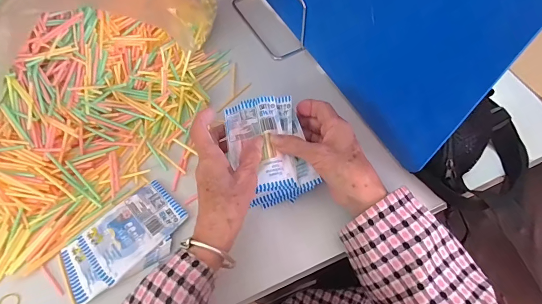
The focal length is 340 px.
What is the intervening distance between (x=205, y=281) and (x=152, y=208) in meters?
0.134

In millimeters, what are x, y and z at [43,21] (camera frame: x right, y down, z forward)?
(-288, -166, 433)

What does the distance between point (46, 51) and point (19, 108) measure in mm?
80

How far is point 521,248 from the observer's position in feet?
1.994

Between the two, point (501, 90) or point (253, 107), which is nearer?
point (253, 107)

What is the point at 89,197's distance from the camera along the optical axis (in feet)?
1.318

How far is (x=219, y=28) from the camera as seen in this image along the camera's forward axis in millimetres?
517

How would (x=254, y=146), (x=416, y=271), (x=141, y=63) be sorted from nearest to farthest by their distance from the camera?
(x=416, y=271) < (x=254, y=146) < (x=141, y=63)

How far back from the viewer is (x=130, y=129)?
44.4 cm

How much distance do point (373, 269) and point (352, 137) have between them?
0.131m

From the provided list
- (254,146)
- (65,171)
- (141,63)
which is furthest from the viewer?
(141,63)

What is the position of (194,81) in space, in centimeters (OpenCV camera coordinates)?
(-10.5, -9.8, 47.0)

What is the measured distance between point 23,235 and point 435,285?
43.8 cm

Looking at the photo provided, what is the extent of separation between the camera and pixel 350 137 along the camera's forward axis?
0.347m

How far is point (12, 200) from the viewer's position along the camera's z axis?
0.392 m

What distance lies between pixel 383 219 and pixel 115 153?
0.326 meters

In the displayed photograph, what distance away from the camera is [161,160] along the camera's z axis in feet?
1.397

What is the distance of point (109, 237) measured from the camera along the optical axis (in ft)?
1.226

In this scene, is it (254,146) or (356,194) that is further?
(254,146)

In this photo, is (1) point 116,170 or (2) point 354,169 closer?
(2) point 354,169

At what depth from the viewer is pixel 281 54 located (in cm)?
49.7

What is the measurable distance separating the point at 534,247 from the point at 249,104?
544 mm

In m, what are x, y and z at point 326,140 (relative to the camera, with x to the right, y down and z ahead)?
(0.057, -0.012, 0.350)
